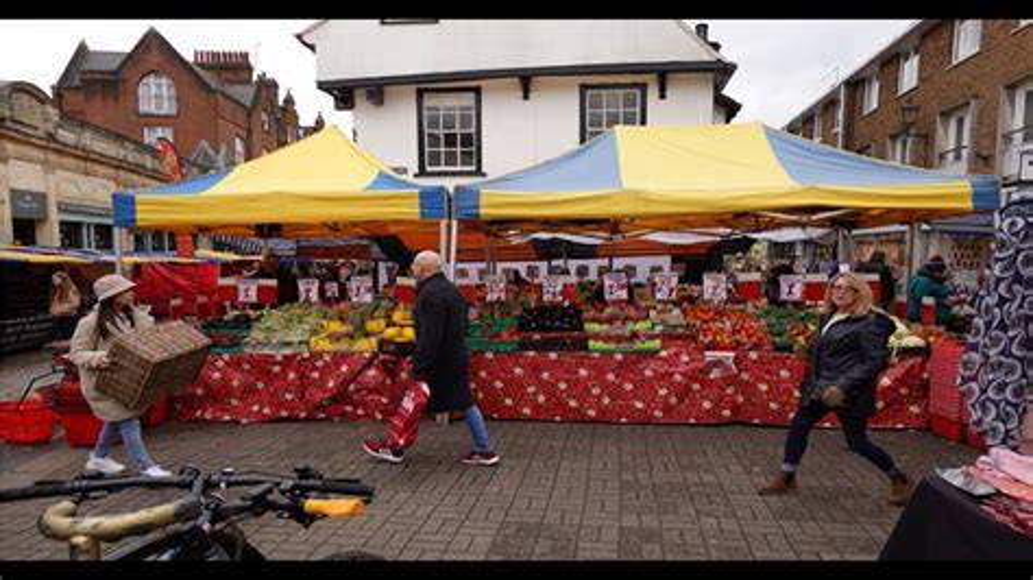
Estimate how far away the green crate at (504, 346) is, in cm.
628.1
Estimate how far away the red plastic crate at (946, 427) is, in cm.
554.5
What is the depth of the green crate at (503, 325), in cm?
659.4
